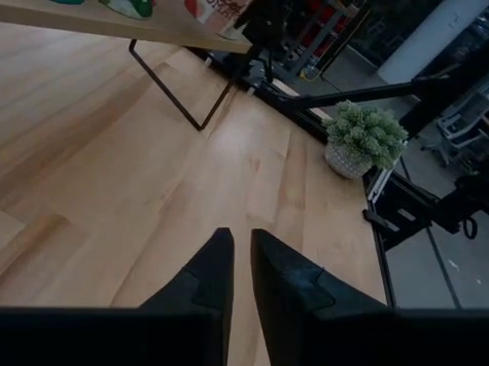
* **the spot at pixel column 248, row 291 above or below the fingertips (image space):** below
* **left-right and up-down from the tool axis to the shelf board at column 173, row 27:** left: 0.052 m; up: 0.092 m
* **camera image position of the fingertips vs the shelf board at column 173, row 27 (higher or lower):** lower
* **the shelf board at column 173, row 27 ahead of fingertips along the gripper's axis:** 0.259 m
